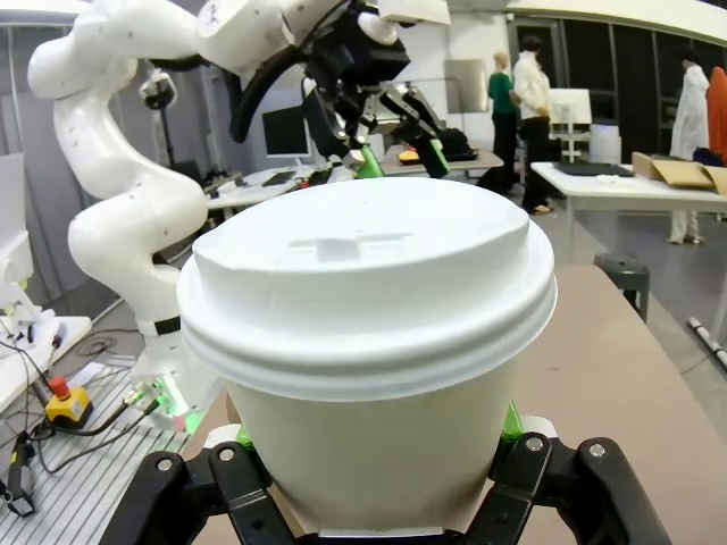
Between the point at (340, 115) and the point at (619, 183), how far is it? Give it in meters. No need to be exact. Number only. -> 1.41
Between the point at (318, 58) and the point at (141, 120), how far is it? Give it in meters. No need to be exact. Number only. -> 4.00
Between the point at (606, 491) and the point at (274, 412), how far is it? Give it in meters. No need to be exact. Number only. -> 0.08
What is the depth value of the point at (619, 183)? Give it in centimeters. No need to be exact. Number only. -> 133
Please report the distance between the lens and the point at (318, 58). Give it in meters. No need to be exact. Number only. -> 0.35
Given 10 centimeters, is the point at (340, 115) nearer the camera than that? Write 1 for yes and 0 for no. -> 0
